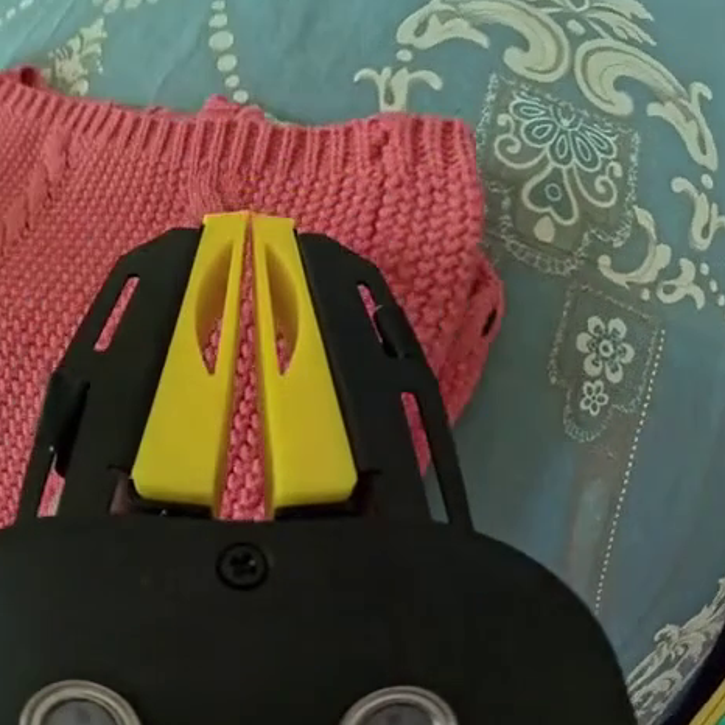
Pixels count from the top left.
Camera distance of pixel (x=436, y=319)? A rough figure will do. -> It's 17 cm away.
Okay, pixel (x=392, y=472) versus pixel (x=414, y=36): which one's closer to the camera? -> Pixel (x=392, y=472) is closer to the camera.
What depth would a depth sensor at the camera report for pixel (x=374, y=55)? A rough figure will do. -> I'd estimate 21 cm.
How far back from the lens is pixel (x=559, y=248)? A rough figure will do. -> Close to 21 cm.
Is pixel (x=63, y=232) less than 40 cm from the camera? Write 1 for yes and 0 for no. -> 1
